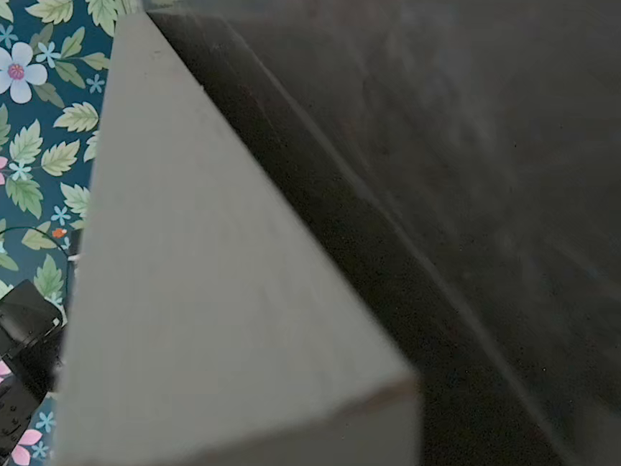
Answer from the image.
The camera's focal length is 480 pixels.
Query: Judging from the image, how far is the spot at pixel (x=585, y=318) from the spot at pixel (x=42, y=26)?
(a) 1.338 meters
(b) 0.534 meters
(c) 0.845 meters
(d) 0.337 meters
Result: c
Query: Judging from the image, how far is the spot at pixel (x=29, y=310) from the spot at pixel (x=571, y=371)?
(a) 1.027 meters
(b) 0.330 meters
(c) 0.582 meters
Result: c
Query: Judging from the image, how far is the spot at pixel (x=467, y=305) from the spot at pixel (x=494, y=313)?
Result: 0.007 meters
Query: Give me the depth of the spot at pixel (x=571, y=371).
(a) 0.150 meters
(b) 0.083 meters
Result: b
